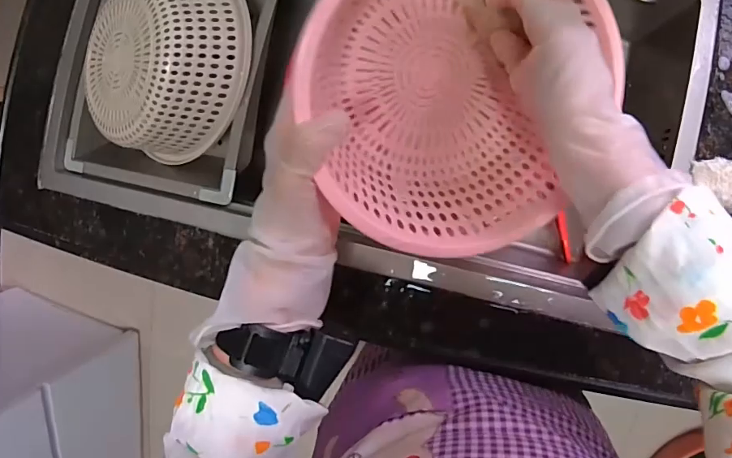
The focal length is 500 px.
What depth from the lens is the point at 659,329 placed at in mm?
267

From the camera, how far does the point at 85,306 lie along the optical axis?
1.50 metres

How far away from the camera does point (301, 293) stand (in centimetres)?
34.3

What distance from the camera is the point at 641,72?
0.57m

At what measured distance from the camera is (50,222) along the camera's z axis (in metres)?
0.55

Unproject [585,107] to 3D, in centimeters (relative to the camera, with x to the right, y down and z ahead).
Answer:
(13.3, -7.8, 28.2)

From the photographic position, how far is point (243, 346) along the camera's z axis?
33.0 cm

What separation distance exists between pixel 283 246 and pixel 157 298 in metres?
1.41

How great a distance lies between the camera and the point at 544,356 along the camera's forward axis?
0.47 m

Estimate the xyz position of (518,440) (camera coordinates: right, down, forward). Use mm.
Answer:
(109, 155, 330)

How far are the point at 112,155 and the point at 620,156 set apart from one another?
0.55m

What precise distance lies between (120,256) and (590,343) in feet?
1.73

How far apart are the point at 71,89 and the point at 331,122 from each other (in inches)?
17.63

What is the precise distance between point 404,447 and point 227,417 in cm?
13.4

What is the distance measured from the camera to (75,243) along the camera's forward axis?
0.54m

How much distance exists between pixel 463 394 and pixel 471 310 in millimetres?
97

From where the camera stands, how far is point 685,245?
0.808 ft

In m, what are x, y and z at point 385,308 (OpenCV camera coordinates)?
(0.019, 0.078, 0.487)
